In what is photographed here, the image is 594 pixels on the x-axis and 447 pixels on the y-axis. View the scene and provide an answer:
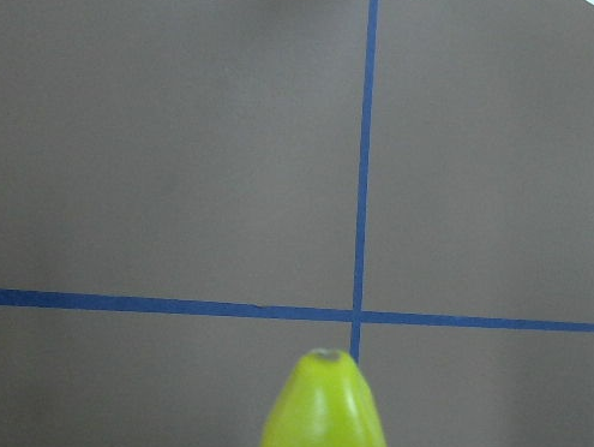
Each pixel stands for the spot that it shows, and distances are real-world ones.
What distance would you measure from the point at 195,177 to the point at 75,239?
9.7 centimetres

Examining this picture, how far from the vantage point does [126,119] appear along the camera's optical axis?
383 mm

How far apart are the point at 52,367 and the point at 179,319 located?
8.9 centimetres

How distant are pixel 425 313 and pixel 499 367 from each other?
0.398ft

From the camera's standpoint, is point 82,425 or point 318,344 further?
point 318,344

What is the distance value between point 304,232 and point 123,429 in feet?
0.658

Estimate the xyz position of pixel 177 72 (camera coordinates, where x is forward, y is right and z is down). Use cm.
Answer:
(40.5, -8.8, -11.0)

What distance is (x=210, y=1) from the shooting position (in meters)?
0.422

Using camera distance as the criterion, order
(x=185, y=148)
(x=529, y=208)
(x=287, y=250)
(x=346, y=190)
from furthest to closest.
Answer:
(x=529, y=208) → (x=346, y=190) → (x=287, y=250) → (x=185, y=148)

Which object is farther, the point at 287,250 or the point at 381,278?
the point at 381,278

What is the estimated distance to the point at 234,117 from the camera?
42.9 centimetres

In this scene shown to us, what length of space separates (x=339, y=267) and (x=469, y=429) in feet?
0.745

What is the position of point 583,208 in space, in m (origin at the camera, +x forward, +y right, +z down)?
(0.679, 0.343, -0.018)

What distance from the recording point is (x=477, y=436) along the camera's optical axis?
22.05 inches

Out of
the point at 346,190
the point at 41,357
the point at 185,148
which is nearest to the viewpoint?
the point at 41,357

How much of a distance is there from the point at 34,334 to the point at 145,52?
0.206 m

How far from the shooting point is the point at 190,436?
398 millimetres

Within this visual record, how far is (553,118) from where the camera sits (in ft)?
2.146

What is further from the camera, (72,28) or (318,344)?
(318,344)

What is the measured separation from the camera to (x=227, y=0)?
16.92 inches

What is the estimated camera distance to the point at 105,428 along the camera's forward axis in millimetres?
366

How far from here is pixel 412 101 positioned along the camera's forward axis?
0.533m

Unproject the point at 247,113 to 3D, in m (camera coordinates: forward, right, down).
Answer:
(0.436, -0.039, -0.086)
